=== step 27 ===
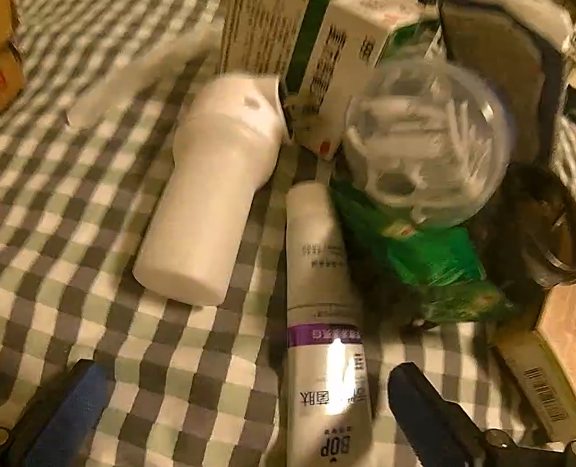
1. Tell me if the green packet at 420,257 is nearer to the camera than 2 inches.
No
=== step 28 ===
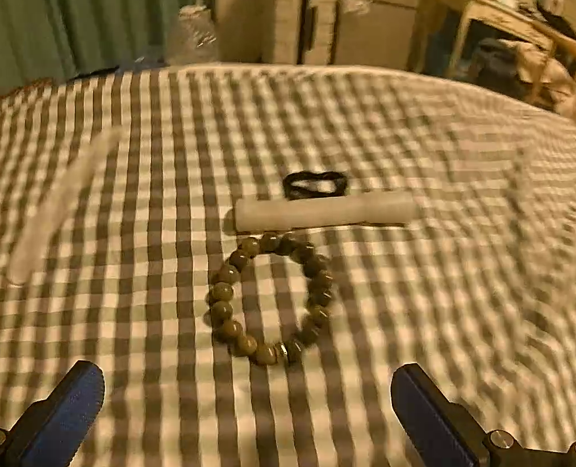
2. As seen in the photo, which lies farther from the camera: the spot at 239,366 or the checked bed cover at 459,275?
The checked bed cover at 459,275
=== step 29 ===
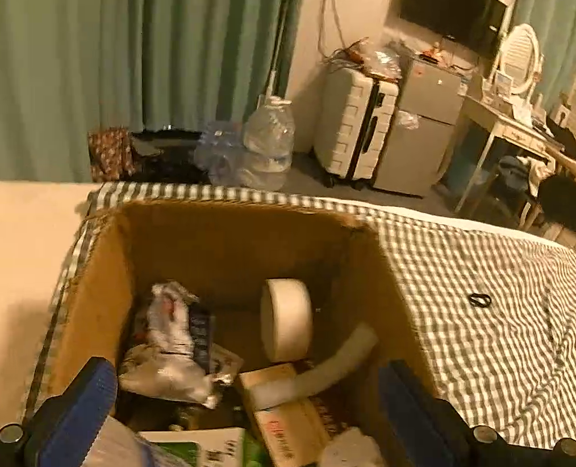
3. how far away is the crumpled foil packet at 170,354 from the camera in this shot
9.6 inches
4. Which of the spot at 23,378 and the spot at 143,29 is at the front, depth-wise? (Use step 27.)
The spot at 23,378
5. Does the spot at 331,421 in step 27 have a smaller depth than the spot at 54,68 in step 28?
Yes
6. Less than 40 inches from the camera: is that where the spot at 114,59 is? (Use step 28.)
No
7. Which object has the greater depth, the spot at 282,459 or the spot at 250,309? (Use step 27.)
The spot at 250,309
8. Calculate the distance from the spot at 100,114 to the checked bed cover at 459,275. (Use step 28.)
12.9 inches
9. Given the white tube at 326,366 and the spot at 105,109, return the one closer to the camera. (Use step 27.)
The white tube at 326,366
